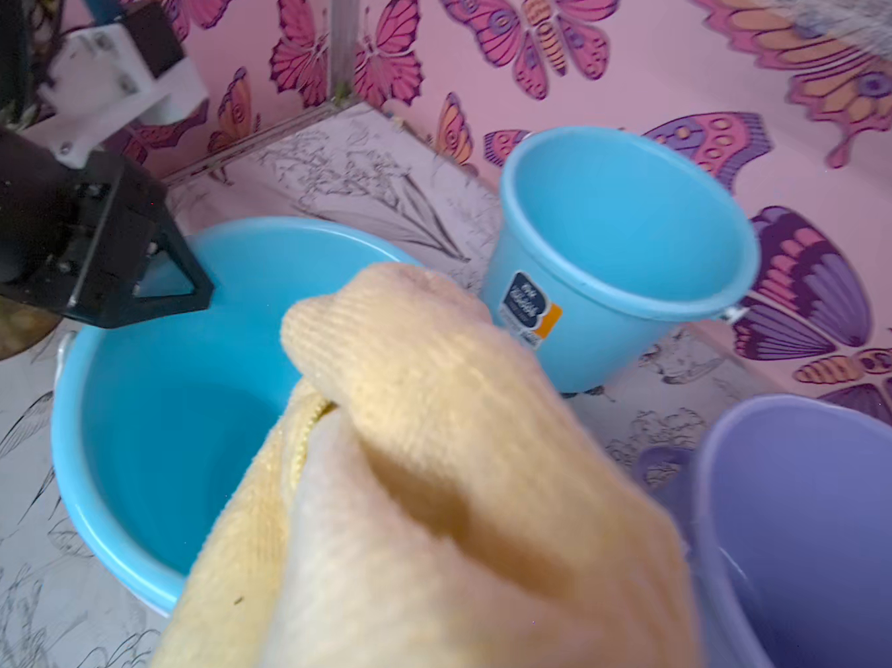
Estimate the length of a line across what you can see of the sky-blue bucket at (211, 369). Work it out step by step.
True size ≈ 19.6 cm
Opposite edges: (80, 535), (302, 218)
Apparent size = √((302 − 80)² + (535 − 218)²) = 387 px
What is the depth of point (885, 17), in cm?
35.4
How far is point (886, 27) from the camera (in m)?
0.357
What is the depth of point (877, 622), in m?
0.308
